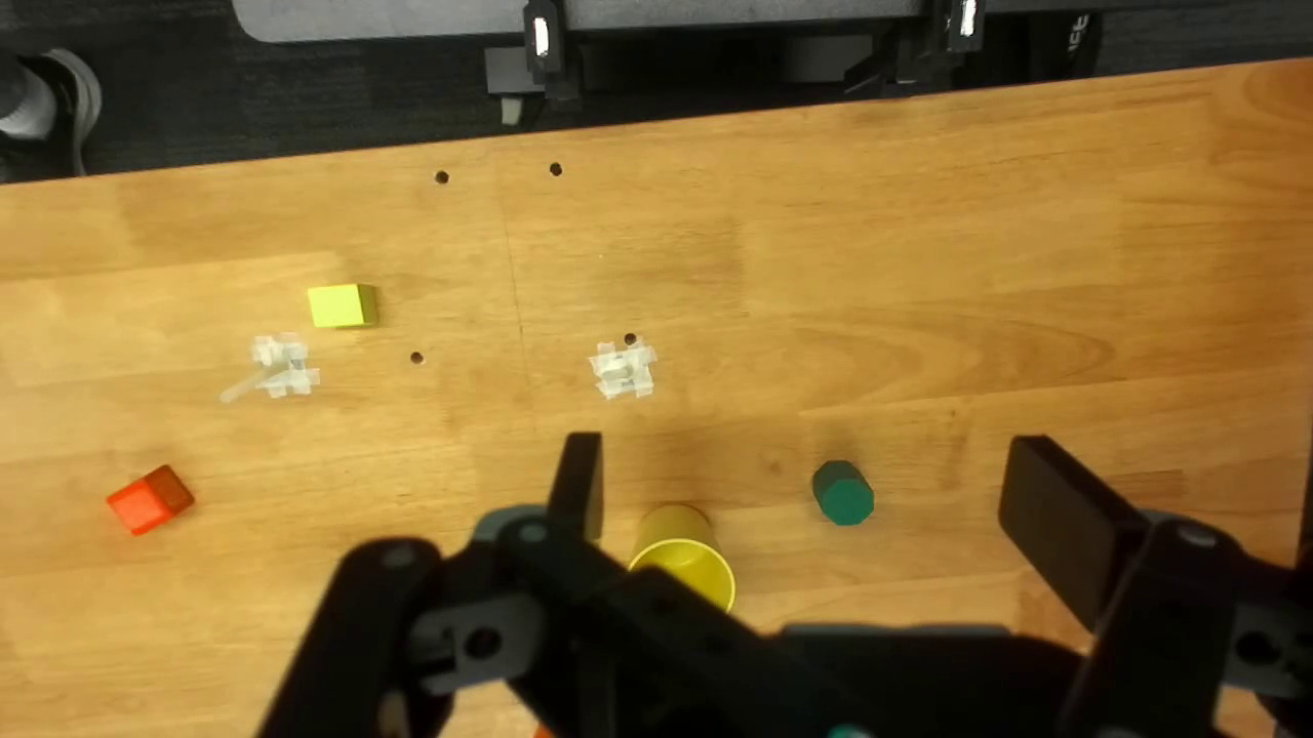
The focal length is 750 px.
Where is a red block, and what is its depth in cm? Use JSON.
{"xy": [148, 501], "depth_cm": 55.4}
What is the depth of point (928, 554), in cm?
60.4
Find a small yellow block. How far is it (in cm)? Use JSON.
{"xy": [342, 305], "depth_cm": 52.0}
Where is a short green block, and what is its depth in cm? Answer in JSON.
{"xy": [843, 499], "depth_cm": 54.9}
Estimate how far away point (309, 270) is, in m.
0.543
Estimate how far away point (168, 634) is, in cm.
61.5
